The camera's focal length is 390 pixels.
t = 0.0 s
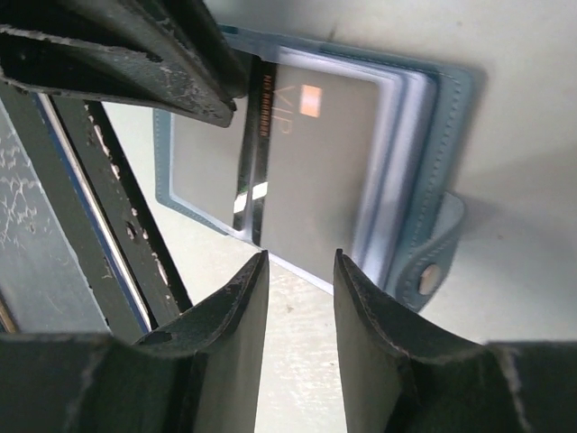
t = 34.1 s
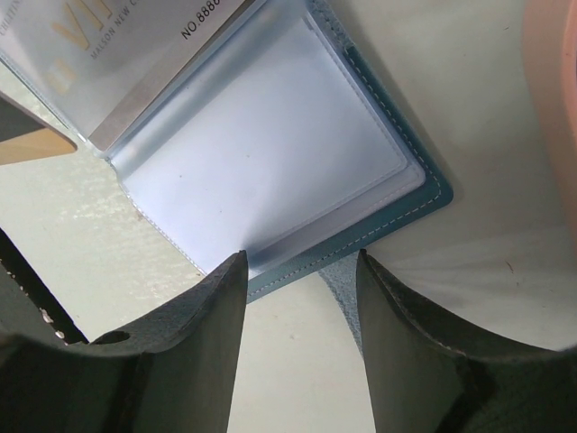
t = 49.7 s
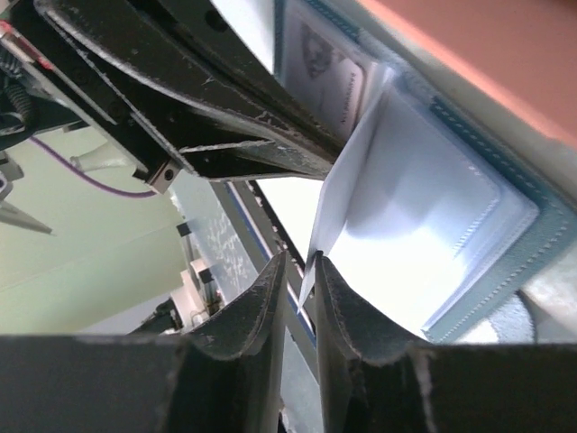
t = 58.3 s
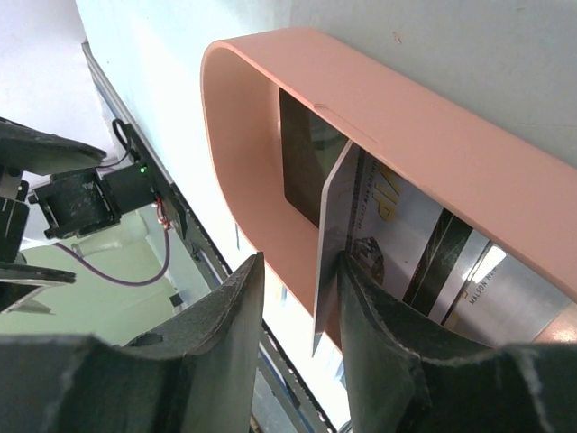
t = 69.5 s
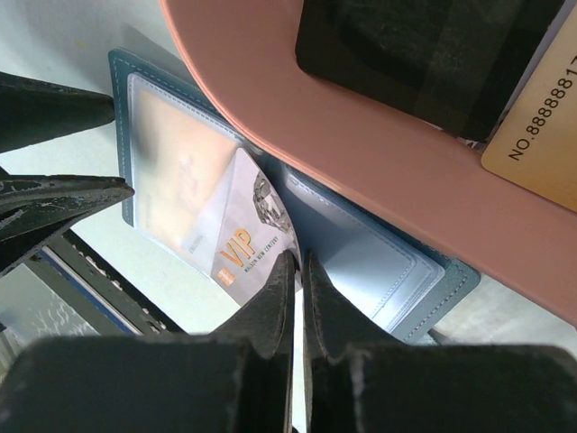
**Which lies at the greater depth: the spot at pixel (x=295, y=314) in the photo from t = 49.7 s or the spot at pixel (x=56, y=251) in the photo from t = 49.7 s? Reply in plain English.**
Checking the spot at pixel (x=295, y=314) in the photo from t = 49.7 s against the spot at pixel (x=56, y=251) in the photo from t = 49.7 s, the farther from the camera turns out to be the spot at pixel (x=56, y=251) in the photo from t = 49.7 s.

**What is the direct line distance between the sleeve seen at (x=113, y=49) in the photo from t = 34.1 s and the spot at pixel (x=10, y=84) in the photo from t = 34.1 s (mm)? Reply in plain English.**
Between the sleeve seen at (x=113, y=49) in the photo from t = 34.1 s and the spot at pixel (x=10, y=84) in the photo from t = 34.1 s, the distance is 60 millimeters.

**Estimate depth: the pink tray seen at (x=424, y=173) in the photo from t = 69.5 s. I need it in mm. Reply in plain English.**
The image puts the pink tray seen at (x=424, y=173) in the photo from t = 69.5 s at a depth of 90 millimeters.

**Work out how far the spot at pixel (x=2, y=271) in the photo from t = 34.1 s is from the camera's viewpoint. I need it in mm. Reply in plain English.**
The image puts the spot at pixel (x=2, y=271) in the photo from t = 34.1 s at a depth of 219 millimeters.

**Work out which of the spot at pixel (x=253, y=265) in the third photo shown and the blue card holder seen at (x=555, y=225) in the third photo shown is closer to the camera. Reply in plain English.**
Of the spot at pixel (x=253, y=265) in the third photo shown and the blue card holder seen at (x=555, y=225) in the third photo shown, the shallower in depth is the blue card holder seen at (x=555, y=225) in the third photo shown.

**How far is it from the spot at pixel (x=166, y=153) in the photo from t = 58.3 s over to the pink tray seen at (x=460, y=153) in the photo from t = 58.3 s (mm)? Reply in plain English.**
The pink tray seen at (x=460, y=153) in the photo from t = 58.3 s lies at a distance from the spot at pixel (x=166, y=153) in the photo from t = 58.3 s of about 441 millimeters.

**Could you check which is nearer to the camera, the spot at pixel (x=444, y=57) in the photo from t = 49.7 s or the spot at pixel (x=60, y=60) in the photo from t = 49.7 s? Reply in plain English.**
Of the spot at pixel (x=60, y=60) in the photo from t = 49.7 s and the spot at pixel (x=444, y=57) in the photo from t = 49.7 s, the one nearer the lens is the spot at pixel (x=444, y=57) in the photo from t = 49.7 s.

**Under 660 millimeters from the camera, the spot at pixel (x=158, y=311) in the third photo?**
no

